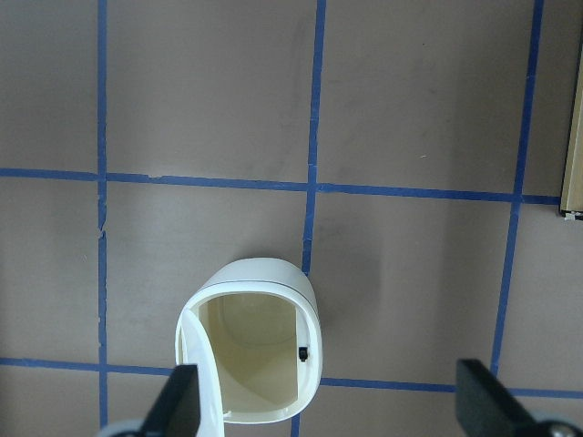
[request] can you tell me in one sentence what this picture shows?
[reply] a hollow white plastic-looking object with an open top sits on a gray surface marked with a grid of blue lines, with dark gripper fingers at the bottom edge.
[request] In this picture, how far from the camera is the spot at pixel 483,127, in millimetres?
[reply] 468 millimeters.
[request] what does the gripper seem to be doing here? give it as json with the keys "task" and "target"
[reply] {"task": "possibly approaching or handling an object", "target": "hollow white object"}
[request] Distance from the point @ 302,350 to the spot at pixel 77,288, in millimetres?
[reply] 305 millimeters.
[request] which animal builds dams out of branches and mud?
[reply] the beaver
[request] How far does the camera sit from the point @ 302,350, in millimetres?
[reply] 368 millimeters.
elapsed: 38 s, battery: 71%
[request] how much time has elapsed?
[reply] 38 s
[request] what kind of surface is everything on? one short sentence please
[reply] it's a flat gray surface with blue grid lines.
